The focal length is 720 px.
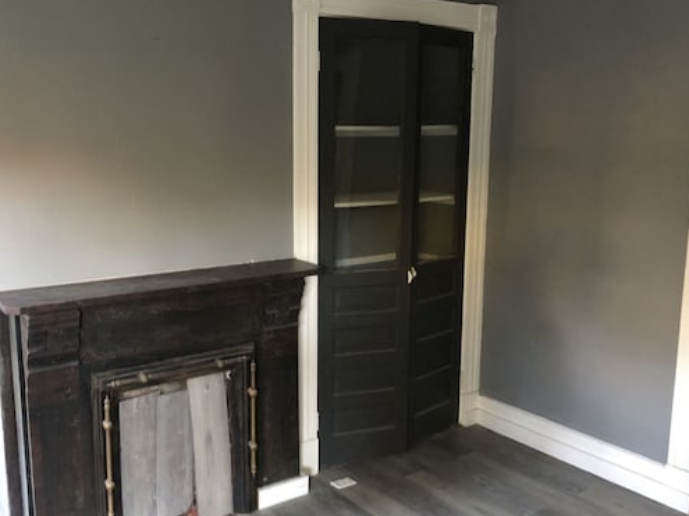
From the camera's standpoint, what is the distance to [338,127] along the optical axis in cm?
319

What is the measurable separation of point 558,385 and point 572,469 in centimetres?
39

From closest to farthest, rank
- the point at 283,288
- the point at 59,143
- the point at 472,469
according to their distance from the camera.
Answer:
the point at 59,143, the point at 283,288, the point at 472,469

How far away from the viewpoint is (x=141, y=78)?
101 inches

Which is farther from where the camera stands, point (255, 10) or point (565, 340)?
point (565, 340)

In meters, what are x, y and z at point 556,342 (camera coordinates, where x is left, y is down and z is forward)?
(-1.02, 0.41, 3.54)

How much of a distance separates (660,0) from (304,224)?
1.70 m

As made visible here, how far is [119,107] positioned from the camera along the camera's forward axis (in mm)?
2534

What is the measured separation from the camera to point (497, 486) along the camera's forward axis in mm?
3275

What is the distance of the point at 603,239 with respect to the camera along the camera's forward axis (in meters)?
3.28

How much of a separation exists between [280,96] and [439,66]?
915 millimetres

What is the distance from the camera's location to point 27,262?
241cm

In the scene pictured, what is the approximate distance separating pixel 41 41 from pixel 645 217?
8.07 ft

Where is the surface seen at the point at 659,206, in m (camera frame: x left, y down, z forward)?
(-1.30, -0.21, 3.06)

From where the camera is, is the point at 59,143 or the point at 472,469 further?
the point at 472,469

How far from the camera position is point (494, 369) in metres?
3.87

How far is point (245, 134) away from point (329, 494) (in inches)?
63.1

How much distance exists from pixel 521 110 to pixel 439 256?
2.66 feet

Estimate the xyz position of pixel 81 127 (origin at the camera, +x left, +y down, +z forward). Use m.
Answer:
(0.91, -0.45, 2.47)

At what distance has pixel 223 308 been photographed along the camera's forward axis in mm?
2779

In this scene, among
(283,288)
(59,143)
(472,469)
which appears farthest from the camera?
(472,469)

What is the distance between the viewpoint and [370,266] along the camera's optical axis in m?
3.35
